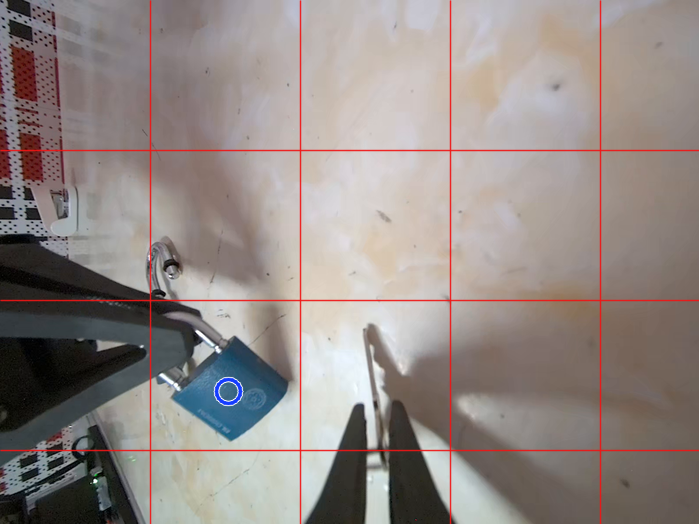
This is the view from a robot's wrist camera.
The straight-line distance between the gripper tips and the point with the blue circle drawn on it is 7.0cm.
